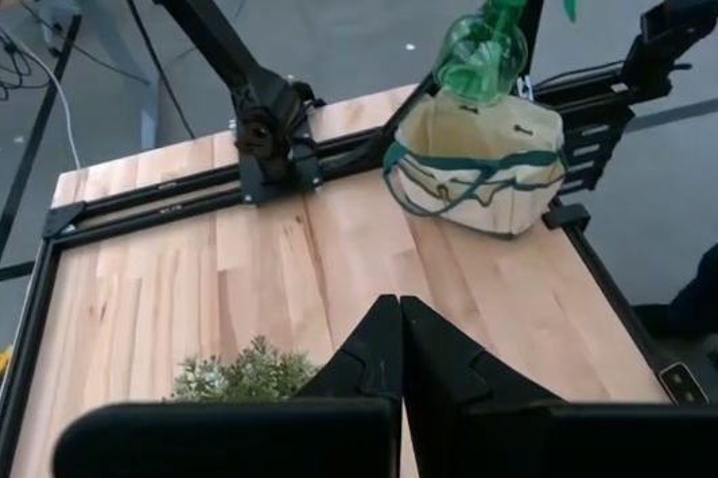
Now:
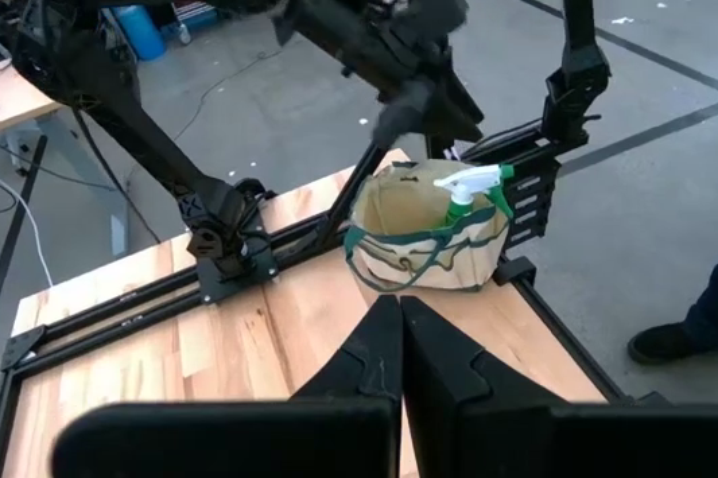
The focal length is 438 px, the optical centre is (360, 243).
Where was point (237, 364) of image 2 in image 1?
[272, 266]
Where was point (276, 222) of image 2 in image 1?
[324, 132]
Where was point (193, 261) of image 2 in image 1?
[235, 160]
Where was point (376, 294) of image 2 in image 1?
[420, 219]
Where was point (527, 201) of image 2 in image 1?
[587, 149]
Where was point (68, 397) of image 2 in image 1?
[104, 273]
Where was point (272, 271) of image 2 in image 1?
[316, 180]
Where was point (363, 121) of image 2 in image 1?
[410, 47]
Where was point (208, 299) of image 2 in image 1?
[248, 199]
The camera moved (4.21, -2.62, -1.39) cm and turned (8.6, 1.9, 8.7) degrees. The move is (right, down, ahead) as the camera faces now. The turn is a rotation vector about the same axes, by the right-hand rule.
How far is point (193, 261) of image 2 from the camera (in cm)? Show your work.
In image 1: (235, 160)
Lens distortion: small
With the camera's turn undone = (235, 160) rotated by (-8.6, -1.9, -8.7) degrees = (215, 247)
Shift in x = 215 - 193 = 22 px
Pixels from centre = 215 - 360 = -145 px
Depth = (focal length * move right - pixels from centre * move ahead) / shift = (438 * 4.21 - (-145) * (-1.39)) / 22 = (1843.98 - 201.55) / 22 = 1642.43 / 22 = 74.7 cm
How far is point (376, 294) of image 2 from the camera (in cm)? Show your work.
In image 1: (420, 219)
Lens distortion: small
With the camera's turn undone = (420, 219) rotated by (-8.6, -1.9, -8.7) degrees = (406, 277)
Shift in x = 406 - 376 = 30 px
Pixels from centre = 406 - 360 = 46 px
Depth = (focal length * move right - pixels from centre * move ahead) / shift = (438 * 4.21 - 46 * (-1.39)) / 30 = (1843.98 - (-63.94)) / 30 = 1907.92 / 30 = 63.6 cm
